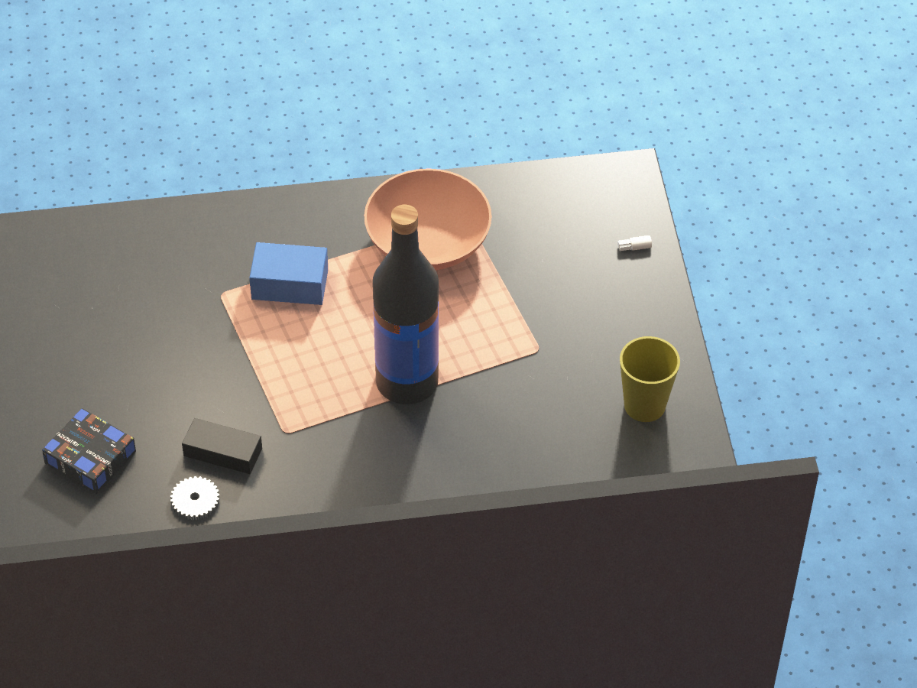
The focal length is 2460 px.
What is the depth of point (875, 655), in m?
3.451
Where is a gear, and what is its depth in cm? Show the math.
Position in the image: (198, 505)
Opposite edges: (171, 502), (219, 494)
Size in the image = √((219 - 171)² + (502 - 494)²) = 49 px
Physical size ≈ 5.6 cm
Depth = focal length × physical size / size in the image = 2460 × 5.6 / 49 = 281.1 cm
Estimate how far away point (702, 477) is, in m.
2.535
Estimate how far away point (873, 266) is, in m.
3.894
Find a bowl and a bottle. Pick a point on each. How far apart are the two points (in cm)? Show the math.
Bowl: at (440, 214), depth ≈ 313.7 cm
Bottle: at (406, 316), depth ≈ 282.4 cm
Difference in the image plane ≈ 13.8 cm
Depth difference = 313.7 - 282.4 = 31.3 cm
Straight-line distance = √(difference in the image plane² + depth difference²) = √(13.8² + 31.3²) = 34.2 cm
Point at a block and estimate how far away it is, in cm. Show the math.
Position in the image: (289, 273)
Opposite edges: (250, 270), (327, 276)
Size in the image = √((327 - 250)² + (276 - 270)²) = 77 px
Physical size ≈ 9.4 cm
Depth = focal length × physical size / size in the image = 2460 × 9.4 / 77 = 300.3 cm
